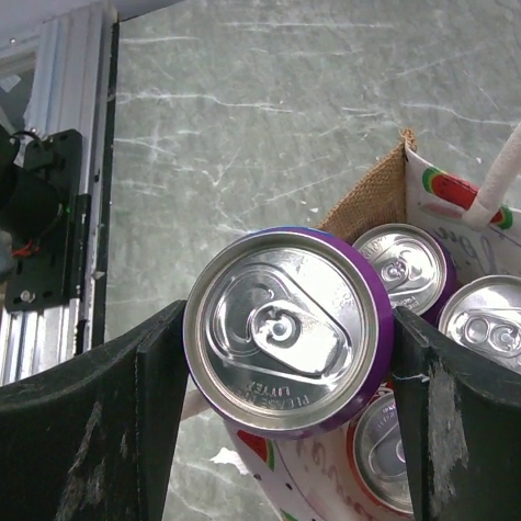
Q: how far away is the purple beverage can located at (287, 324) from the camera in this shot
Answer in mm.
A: ~118 millimeters
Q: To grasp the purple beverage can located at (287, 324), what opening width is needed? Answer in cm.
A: ~5.8 centimeters
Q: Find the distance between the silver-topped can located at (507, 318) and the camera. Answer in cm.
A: ~17.7 centimeters
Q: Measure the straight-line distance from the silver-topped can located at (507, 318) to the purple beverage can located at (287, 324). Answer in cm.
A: ~10.6 centimeters
